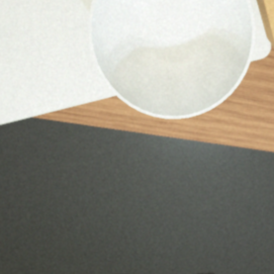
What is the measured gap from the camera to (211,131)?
477 millimetres

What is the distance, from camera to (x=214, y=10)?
1.202 feet

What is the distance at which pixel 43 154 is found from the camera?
1.544 metres

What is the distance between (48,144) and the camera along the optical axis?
1.505m

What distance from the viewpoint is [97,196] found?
1.696 meters

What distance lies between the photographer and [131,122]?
1.576ft

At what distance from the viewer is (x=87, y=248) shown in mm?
2017

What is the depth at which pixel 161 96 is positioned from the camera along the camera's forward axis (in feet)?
1.368
